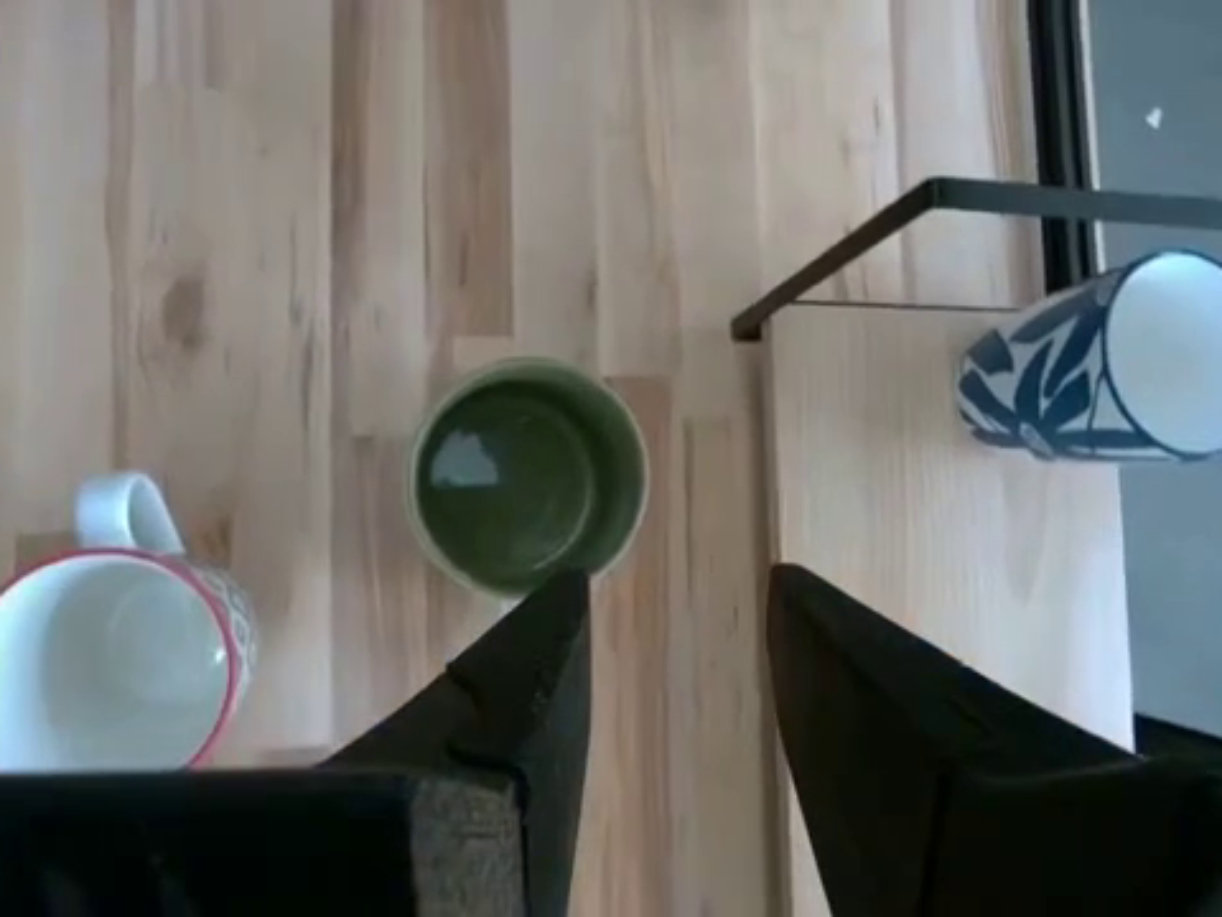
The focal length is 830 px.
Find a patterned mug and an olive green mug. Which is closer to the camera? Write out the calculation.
Patterned mug: pixel (110, 648), depth ≈ 32.4 cm
Olive green mug: pixel (528, 472), depth ≈ 40.3 cm
Compare the depths: 32.4 < 40.3
Closer: patterned mug
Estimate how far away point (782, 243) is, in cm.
45.3
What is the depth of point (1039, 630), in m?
0.423
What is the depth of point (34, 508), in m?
0.358
